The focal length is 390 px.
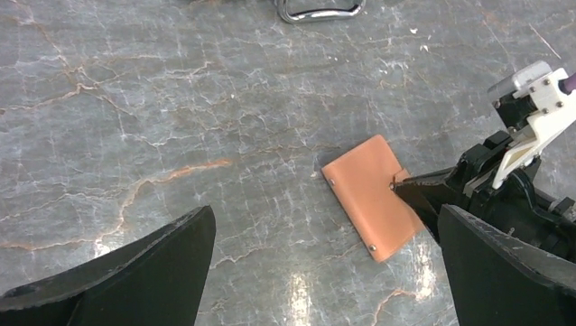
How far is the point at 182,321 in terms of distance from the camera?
121mm

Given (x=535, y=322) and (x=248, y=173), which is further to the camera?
(x=248, y=173)

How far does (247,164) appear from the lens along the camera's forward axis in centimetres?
36.4

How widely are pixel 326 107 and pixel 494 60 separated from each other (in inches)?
10.16

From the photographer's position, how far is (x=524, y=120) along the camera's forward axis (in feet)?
0.73

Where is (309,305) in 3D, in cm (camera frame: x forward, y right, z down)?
(34.7, 1.9, 12.8)

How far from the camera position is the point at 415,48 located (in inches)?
17.86

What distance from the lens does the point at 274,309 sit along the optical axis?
0.34 meters

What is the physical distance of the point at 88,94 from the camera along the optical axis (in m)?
0.34

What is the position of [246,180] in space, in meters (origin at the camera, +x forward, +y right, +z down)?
(0.360, -0.037, 0.016)

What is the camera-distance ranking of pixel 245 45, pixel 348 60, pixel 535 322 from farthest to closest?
pixel 348 60
pixel 245 45
pixel 535 322

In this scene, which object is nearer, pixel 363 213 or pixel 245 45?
pixel 363 213

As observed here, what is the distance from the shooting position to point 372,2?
45.2 cm

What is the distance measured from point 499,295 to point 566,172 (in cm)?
49.7

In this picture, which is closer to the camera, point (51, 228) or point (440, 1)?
point (51, 228)

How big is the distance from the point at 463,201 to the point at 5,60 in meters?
0.37

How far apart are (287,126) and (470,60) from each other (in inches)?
10.47

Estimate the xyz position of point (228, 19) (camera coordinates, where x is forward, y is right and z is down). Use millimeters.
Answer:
(395, -57, -141)

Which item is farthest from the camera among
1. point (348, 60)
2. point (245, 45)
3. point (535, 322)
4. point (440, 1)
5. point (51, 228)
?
point (440, 1)

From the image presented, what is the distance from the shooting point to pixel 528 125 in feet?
0.74

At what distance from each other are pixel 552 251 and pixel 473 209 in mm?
54

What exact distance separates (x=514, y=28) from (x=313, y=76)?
1.061ft

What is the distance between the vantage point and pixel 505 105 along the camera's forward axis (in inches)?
8.93
